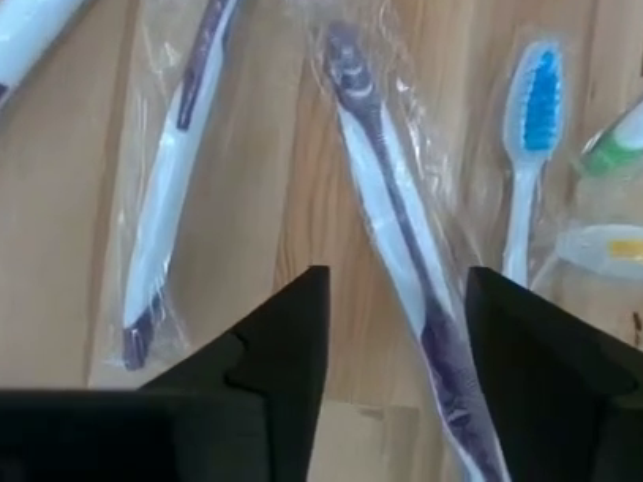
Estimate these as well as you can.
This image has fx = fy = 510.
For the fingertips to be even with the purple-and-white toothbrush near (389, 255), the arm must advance 3 cm.
